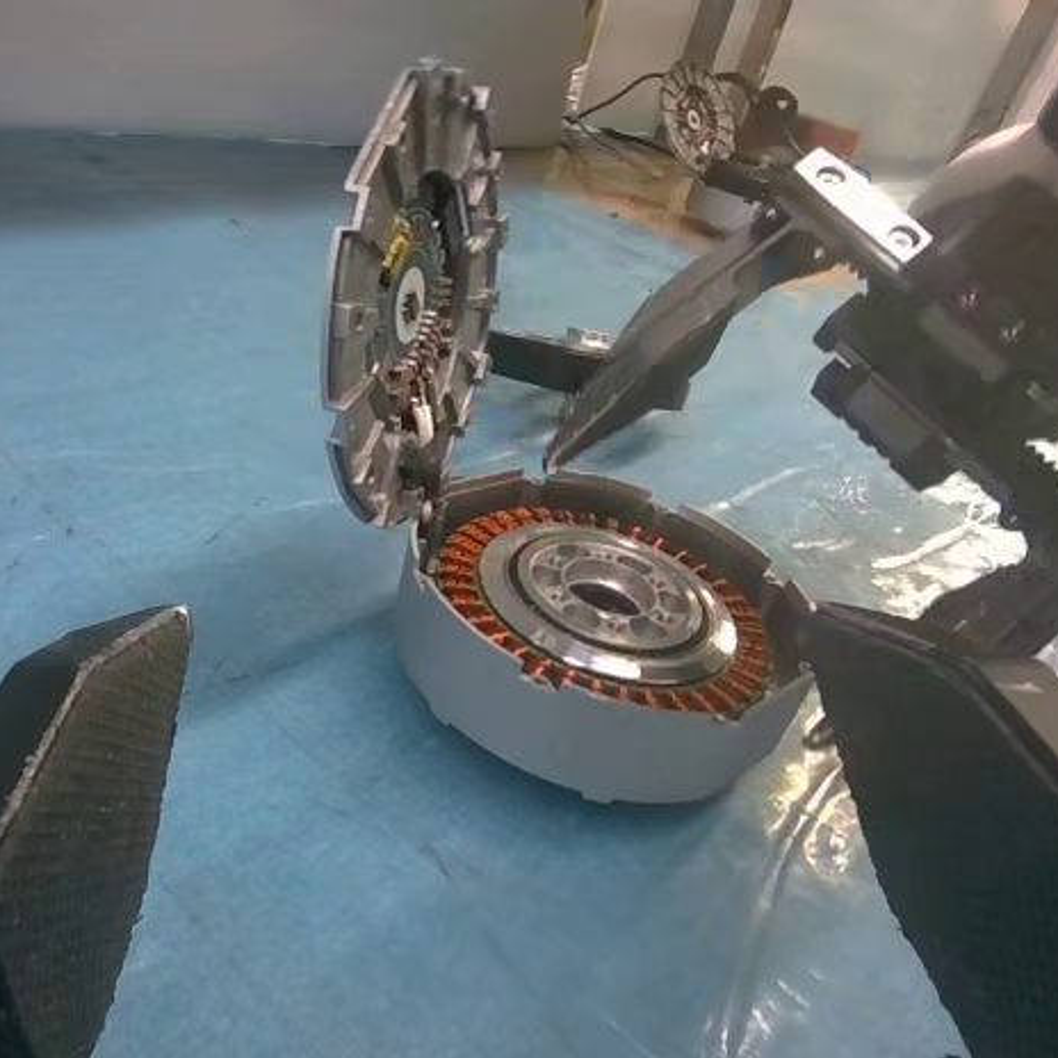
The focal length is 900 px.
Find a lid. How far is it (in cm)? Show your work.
Position in the image: (413, 261)
Edge pixels: (380, 525), (443, 67)
Apparent size = sqrt((443 - 380)^2 + (525 - 67)^2) = 462 px
True size ≈ 8.3 cm
Depth = focal length * true size / apparent size = 900 * 8.3 / 462 = 16.2 cm
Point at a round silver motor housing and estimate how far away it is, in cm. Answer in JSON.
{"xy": [616, 751], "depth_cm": 17.1}
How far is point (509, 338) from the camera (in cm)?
31.3
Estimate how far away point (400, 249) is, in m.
0.161
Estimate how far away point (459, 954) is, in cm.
15.2
